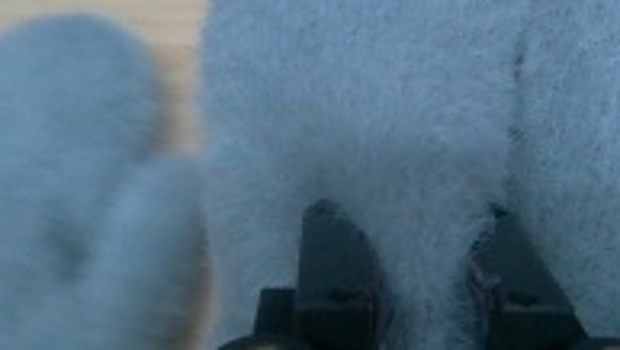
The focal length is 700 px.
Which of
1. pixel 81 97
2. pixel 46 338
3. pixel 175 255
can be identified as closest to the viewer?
pixel 46 338

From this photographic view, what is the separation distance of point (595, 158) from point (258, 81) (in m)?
0.056

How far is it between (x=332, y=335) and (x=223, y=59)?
6.7 cm

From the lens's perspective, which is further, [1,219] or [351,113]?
[1,219]

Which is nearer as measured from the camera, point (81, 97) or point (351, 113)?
point (351, 113)

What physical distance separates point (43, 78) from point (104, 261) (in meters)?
0.070

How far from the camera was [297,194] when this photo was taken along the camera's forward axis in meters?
0.111

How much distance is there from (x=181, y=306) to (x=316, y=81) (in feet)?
0.329

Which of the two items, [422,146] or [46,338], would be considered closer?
[422,146]

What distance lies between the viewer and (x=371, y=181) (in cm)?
10.3

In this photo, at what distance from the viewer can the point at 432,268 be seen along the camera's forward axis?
0.307ft

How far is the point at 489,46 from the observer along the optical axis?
10.9 cm

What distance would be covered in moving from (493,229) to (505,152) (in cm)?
1.5

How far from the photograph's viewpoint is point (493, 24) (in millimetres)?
111

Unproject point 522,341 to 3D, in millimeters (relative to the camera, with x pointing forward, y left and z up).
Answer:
(75, -23, -19)

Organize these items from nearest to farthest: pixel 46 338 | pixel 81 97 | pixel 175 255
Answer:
pixel 46 338 < pixel 175 255 < pixel 81 97

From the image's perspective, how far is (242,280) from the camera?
0.363 ft

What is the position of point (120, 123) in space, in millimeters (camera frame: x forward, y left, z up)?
(218, 58, 15)

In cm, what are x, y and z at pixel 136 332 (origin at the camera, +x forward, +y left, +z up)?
(17.8, 4.4, -4.1)

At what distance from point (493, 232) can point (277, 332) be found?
0.034 metres

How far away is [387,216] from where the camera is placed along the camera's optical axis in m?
0.098

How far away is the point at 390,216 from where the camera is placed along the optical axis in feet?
0.322

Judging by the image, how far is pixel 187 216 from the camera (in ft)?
0.656
